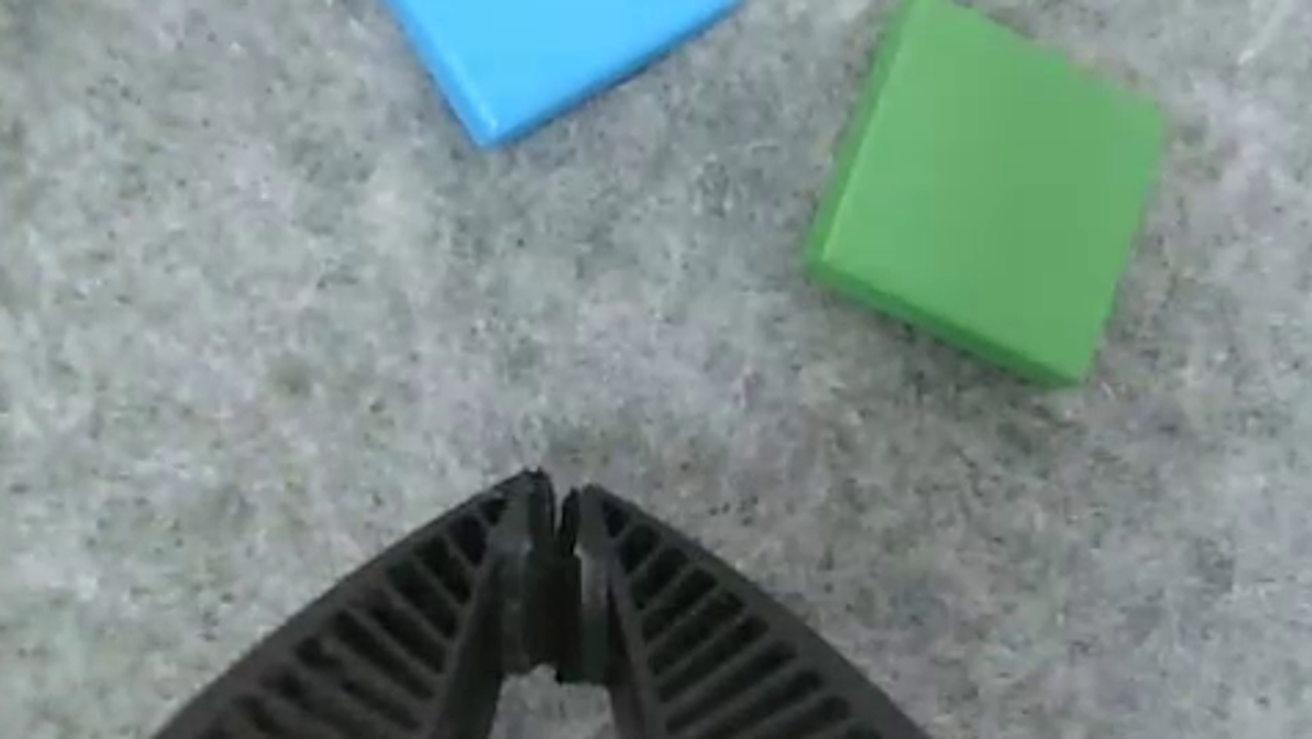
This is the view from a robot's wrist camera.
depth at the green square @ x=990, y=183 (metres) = 0.143
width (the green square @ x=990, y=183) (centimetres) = 3.6
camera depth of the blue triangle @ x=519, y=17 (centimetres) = 13.6
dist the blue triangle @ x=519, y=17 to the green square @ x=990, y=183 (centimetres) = 5.7
